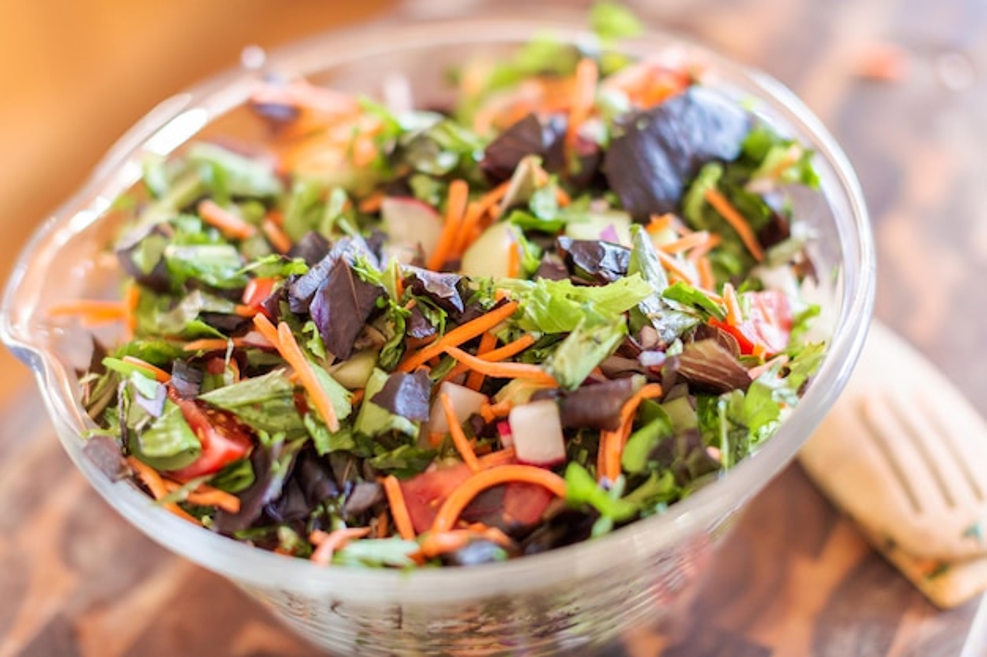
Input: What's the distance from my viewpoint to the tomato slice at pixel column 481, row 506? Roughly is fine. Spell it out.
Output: Forty-seven centimetres
